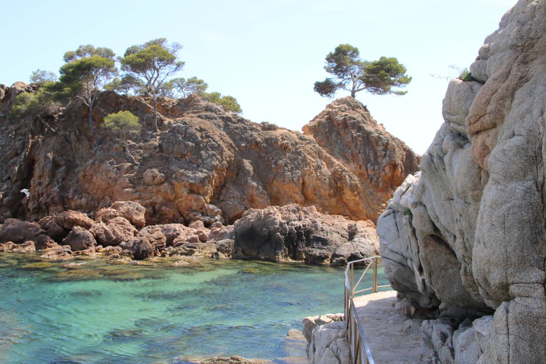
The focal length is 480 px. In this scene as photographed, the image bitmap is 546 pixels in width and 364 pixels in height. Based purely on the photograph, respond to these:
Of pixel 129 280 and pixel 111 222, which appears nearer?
pixel 129 280

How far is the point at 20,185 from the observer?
35699 millimetres

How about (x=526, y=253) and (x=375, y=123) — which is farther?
(x=375, y=123)

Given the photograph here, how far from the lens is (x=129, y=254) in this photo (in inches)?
1034

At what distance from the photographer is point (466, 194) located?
688 cm

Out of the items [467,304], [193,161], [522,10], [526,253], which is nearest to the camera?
[526,253]

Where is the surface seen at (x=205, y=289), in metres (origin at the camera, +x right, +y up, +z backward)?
(-2.89, -4.61, -20.60)

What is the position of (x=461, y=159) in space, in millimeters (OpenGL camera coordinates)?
(2780, 327, -7081)

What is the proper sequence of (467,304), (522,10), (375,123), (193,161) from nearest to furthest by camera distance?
(522,10)
(467,304)
(193,161)
(375,123)

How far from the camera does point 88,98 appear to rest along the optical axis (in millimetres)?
39436

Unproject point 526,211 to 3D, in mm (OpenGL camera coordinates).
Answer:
(2864, -335, -5419)

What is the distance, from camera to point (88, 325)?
15.8m

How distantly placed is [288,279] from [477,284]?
16.1 m

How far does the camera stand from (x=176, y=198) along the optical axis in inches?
1356

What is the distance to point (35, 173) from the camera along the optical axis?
35668 millimetres

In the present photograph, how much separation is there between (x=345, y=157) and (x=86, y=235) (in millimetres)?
22714

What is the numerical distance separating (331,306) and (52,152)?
90.1ft

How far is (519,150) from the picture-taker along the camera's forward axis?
5503mm

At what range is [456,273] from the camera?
8.83 metres

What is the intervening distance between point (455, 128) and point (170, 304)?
45.4 feet

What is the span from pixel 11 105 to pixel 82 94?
22.1 ft

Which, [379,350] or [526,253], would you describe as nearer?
[526,253]

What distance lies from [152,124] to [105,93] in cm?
509
